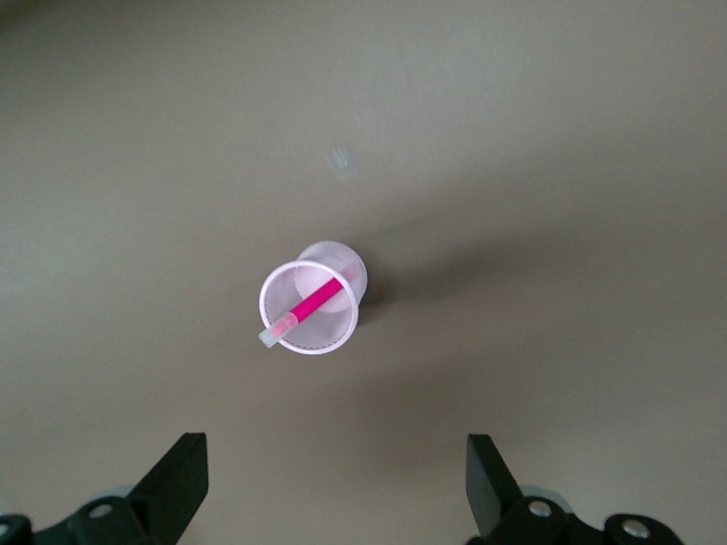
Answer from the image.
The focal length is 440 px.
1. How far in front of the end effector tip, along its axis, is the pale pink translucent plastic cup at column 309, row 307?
9.4 in.
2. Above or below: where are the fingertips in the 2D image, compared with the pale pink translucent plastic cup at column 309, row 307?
In the 2D image, the fingertips are below the pale pink translucent plastic cup at column 309, row 307.
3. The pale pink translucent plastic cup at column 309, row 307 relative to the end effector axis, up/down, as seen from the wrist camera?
Approximately 0.6 in up.
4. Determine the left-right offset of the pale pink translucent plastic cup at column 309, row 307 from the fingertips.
Something like 1.7 in left.
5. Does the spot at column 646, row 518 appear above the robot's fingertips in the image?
No.
